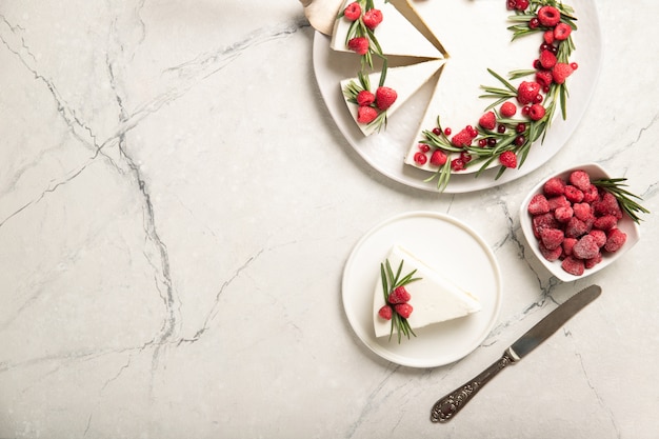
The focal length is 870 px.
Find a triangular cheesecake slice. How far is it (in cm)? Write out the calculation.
Location: (424, 295)
Edges: (376, 286), (480, 305)
Size in the image = √((480 − 376)² + (305 − 286)²) = 106 px
Real size ≈ 10.3 cm
Distance from the camera = focal length × real size / size in the image = 870 × 10.3 / 106 = 84.5 cm
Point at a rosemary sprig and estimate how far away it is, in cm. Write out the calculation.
Location: (388, 288)
Edges: (387, 259), (399, 342)
Size in the image = √((399 − 387)² + (342 − 259)²) = 84 px
Real size ≈ 8.2 cm
Distance from the camera = focal length × real size / size in the image = 870 × 8.2 / 84 = 84.9 cm
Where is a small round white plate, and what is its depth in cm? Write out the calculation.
Location: (437, 253)
Edges: (372, 230), (479, 343)
Size in the image = √((479 − 372)² + (343 − 230)²) = 156 px
Real size ≈ 15.8 cm
Distance from the camera = focal length × real size / size in the image = 870 × 15.8 / 156 = 88.1 cm
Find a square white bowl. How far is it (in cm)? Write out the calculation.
Location: (557, 263)
Edges: (522, 203), (627, 250)
Size in the image = √((627 − 522)² + (250 − 203)²) = 115 px
Real size ≈ 11.2 cm
Distance from the camera = focal length × real size / size in the image = 870 × 11.2 / 115 = 84.7 cm
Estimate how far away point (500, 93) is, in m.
0.840
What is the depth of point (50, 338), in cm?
91.1
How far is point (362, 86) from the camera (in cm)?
83.7
